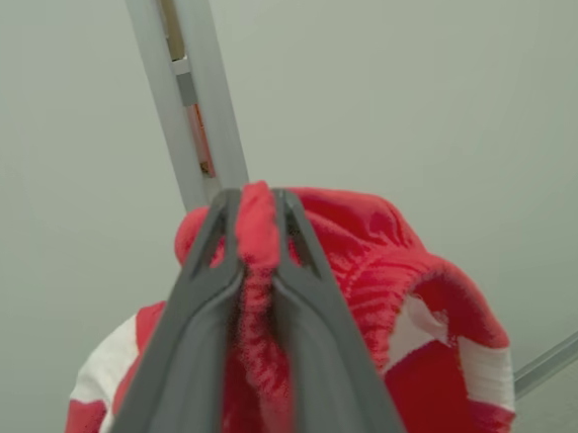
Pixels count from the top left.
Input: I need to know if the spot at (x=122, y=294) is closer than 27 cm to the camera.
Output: no
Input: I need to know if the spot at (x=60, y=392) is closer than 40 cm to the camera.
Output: no
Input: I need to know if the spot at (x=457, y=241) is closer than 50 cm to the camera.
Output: no
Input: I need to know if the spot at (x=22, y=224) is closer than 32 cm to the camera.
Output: no
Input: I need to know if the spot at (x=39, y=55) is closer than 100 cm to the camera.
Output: yes
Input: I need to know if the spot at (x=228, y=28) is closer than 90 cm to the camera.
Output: yes
